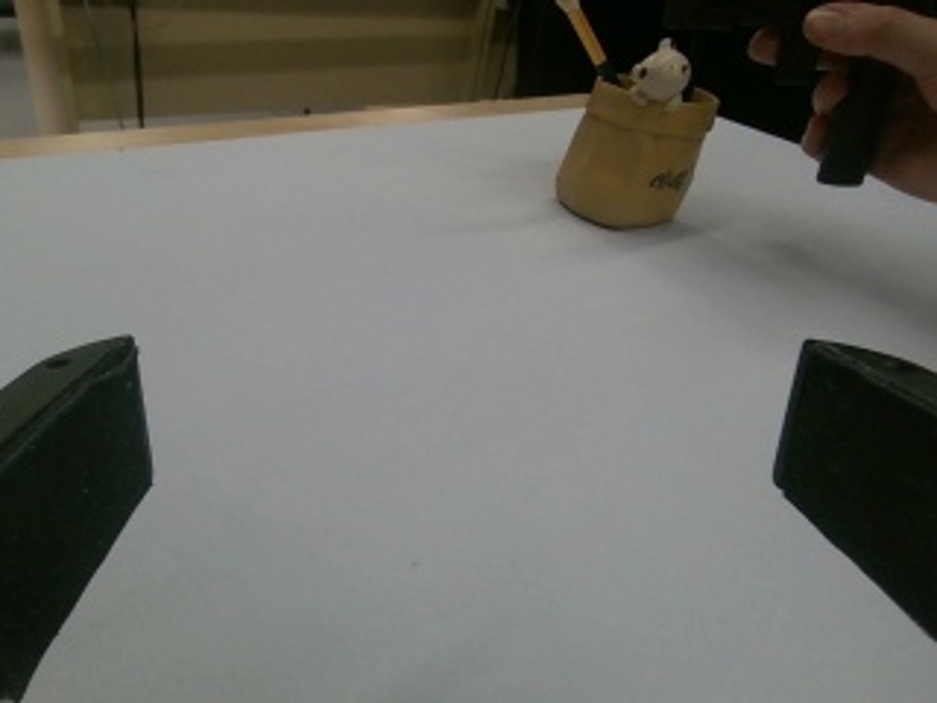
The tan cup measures 7.5 cm across.
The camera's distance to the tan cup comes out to 36.8 cm.
